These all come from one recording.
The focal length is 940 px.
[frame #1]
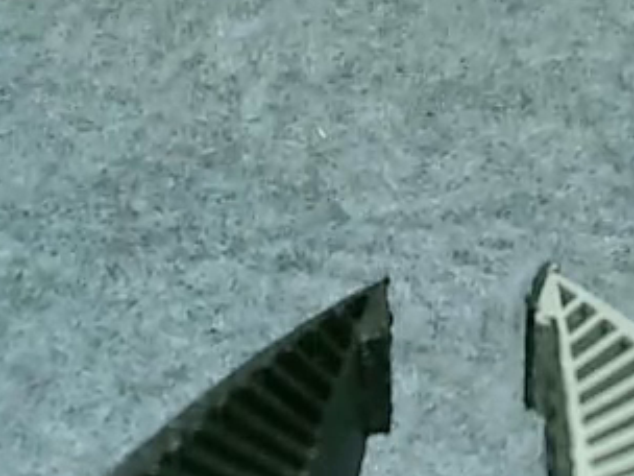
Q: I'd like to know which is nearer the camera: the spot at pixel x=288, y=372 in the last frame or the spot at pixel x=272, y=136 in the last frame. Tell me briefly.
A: The spot at pixel x=288, y=372 in the last frame, by the look of it.
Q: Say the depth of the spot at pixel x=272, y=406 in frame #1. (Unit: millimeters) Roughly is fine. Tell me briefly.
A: Roughly 105 millimeters from the viewpoint.
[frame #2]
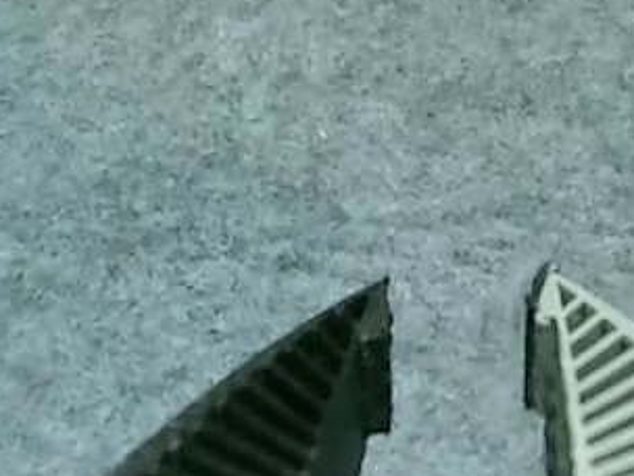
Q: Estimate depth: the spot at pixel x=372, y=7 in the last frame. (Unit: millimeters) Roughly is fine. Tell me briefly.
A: It's 194 millimeters away.
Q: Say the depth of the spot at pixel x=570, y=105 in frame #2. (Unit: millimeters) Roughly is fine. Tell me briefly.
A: Its depth is about 184 millimeters.
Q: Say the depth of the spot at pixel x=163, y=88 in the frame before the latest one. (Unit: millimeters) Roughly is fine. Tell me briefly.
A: Maybe 198 millimeters.
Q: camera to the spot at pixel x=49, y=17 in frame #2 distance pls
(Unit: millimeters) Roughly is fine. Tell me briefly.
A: That's 205 millimeters.
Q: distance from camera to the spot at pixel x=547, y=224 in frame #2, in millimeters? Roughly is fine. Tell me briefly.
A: 181 millimeters from the camera.
